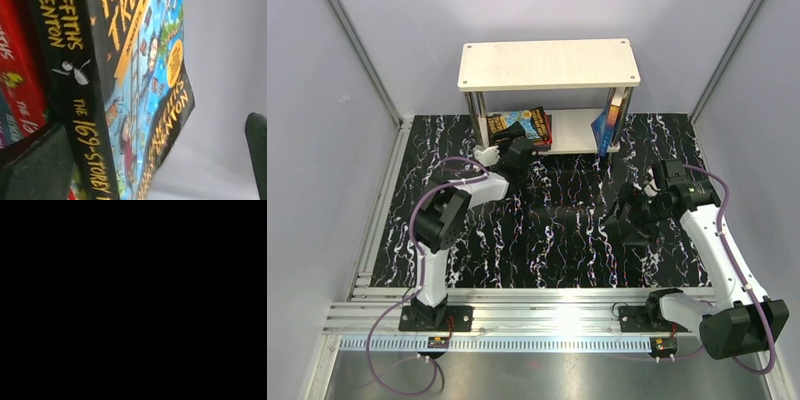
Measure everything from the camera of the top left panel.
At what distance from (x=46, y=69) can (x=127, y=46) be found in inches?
1.32

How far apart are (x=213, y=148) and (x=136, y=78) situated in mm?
334

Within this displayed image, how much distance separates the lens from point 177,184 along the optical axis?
52.5 cm

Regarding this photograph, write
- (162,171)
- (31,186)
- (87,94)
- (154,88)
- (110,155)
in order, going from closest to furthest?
(31,186) < (87,94) < (110,155) < (154,88) < (162,171)

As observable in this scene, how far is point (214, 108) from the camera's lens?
1.426 ft

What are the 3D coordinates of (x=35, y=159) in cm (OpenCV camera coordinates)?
(-2.8, 1.7, 10.6)

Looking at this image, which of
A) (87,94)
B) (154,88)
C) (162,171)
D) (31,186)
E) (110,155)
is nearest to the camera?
(31,186)

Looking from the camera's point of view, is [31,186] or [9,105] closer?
[31,186]

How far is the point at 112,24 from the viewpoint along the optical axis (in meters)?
0.123

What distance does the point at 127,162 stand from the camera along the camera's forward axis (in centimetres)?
16.9

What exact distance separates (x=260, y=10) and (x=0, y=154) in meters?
0.318

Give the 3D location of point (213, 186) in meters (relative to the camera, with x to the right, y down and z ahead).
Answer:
(0.115, 0.124, 0.508)

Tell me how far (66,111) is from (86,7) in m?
0.043

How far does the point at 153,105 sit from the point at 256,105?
0.257 meters

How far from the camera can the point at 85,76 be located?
11.9 centimetres

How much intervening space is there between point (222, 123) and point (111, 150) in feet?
1.063

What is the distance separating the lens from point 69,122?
0.442 ft

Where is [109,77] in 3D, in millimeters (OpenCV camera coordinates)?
(-8, -8, 130)

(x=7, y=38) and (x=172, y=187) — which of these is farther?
(x=172, y=187)

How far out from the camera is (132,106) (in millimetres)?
162

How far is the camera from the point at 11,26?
0.360 ft

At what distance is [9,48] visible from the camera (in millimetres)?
116

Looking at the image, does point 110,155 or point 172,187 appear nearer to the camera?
point 110,155
